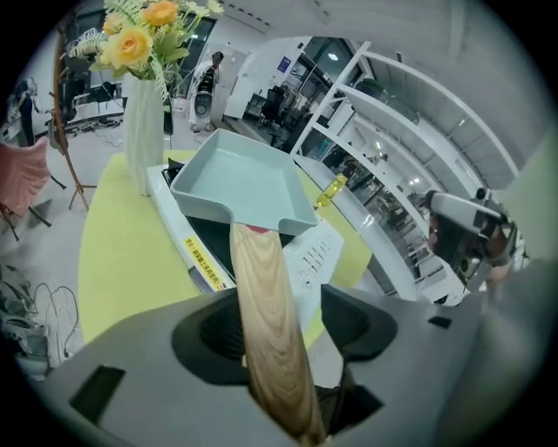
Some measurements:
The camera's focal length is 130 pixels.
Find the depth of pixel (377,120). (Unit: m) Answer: Roughly 0.898 m.
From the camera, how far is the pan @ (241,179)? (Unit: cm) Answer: That's 15.5 cm.
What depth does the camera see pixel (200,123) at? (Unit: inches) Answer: Approximately 74.9 in.
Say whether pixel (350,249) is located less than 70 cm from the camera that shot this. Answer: yes
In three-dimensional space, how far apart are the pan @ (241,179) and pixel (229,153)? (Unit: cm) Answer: I'd say 11.9 cm.
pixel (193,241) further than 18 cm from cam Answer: no
